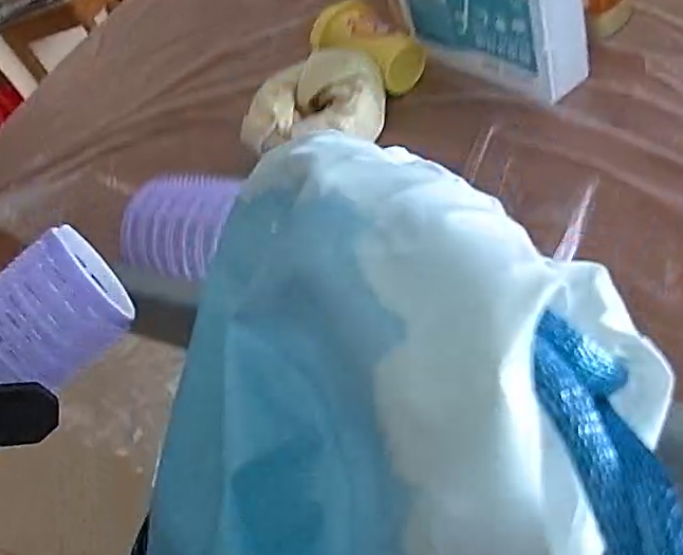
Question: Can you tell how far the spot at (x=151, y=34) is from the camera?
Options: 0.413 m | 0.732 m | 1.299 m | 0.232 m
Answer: 0.413 m

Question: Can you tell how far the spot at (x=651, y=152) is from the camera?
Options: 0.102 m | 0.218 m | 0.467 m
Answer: 0.218 m

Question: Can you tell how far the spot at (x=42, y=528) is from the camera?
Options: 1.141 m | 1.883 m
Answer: 1.141 m

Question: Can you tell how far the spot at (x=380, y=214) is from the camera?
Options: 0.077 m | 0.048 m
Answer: 0.077 m

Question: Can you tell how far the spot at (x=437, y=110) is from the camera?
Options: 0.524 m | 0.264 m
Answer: 0.264 m

